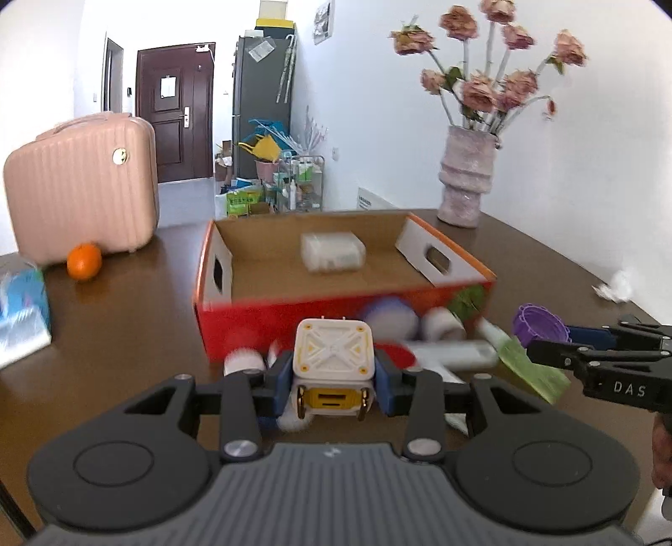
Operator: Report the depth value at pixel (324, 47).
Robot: 183.7 cm
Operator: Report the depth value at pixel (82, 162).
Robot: 35.2 cm
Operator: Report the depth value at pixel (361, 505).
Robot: 4.3 cm
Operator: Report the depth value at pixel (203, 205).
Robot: 321.5 cm
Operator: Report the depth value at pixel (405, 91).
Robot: 117.6 cm
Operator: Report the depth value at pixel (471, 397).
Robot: 8.7 cm
